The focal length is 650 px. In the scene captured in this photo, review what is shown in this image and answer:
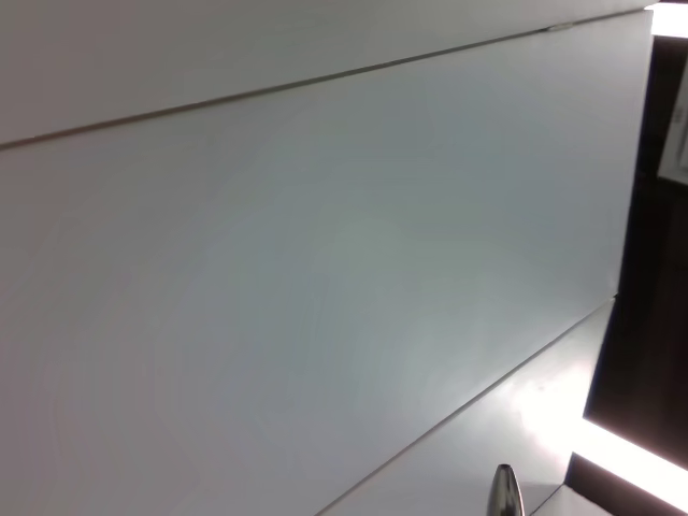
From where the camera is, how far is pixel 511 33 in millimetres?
593

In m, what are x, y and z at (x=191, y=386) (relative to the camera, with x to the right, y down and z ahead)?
(-0.103, 0.090, 0.467)

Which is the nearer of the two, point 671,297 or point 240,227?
point 240,227

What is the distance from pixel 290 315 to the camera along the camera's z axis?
0.512 meters

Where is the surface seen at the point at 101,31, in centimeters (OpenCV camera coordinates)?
(-12.5, -12.2, 35.1)

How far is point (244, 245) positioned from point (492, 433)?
1.774 ft

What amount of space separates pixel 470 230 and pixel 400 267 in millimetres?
103

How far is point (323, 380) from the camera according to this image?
0.568 m

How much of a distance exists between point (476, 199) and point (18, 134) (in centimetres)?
42.5

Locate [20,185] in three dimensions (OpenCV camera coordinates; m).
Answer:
(-0.167, -0.040, 0.349)

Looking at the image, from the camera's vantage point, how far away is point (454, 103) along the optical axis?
56.8 cm

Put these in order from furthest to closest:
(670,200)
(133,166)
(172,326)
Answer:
(670,200) > (172,326) > (133,166)

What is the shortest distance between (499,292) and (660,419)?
2.741 metres

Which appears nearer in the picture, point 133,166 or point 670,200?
point 133,166

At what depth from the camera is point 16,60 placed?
1.079 ft

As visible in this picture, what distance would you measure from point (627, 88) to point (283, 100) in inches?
20.59

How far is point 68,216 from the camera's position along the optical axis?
37.0 centimetres

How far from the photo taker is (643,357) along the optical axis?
9.830 feet

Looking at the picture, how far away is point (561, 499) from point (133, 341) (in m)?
0.969

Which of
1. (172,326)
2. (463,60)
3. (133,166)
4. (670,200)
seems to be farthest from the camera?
(670,200)

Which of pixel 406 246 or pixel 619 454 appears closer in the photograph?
pixel 406 246

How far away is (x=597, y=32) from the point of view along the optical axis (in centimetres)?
69.3

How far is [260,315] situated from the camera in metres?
0.490
